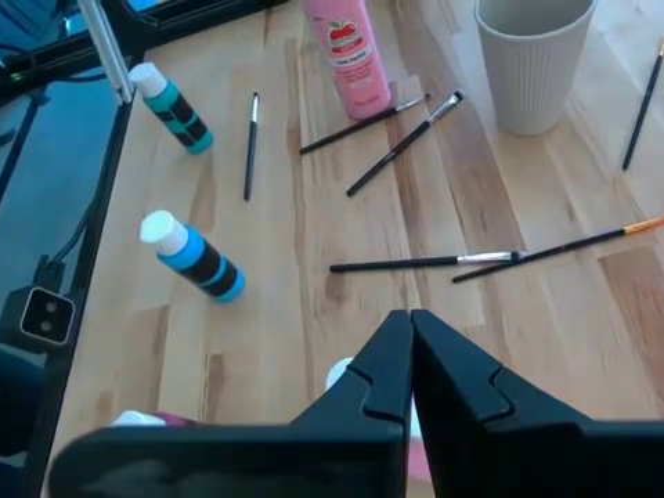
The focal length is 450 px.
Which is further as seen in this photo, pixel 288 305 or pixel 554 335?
pixel 288 305

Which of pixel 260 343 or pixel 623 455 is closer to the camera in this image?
pixel 623 455

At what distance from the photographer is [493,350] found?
0.303 m

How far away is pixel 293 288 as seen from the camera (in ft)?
1.255

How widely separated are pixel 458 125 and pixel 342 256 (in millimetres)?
166

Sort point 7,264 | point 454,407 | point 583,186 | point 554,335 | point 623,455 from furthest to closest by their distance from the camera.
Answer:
point 7,264 → point 583,186 → point 554,335 → point 454,407 → point 623,455

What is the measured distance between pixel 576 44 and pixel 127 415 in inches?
14.56

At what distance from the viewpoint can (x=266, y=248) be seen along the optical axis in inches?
16.26

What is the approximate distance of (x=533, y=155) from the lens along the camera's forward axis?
36.8 cm

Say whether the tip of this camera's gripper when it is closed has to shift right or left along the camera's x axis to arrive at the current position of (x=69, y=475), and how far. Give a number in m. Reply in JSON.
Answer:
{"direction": "left", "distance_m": 0.042}

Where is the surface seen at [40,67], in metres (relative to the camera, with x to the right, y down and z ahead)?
(-0.431, -0.271, 0.706)

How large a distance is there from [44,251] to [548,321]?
1.963m

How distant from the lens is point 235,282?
391 millimetres

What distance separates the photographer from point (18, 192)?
2.087 metres

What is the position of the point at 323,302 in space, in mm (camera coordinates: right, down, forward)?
(-6, 43, 366)

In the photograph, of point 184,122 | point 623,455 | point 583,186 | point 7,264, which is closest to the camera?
point 623,455

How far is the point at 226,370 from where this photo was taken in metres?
0.366

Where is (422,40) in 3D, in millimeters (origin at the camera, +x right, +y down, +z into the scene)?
(100, -230, 486)

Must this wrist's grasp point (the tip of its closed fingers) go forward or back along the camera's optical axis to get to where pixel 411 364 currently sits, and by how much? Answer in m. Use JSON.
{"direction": "back", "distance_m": 0.030}

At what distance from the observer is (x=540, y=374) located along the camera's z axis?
0.285 m

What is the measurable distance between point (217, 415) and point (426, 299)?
182mm

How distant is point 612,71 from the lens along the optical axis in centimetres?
38.4

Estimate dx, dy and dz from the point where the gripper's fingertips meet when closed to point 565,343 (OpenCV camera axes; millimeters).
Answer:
(136, 46, 181)

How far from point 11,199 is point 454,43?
2.213 metres

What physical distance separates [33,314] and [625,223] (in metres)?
0.483

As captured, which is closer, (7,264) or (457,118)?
(457,118)

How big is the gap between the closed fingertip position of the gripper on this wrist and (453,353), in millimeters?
31
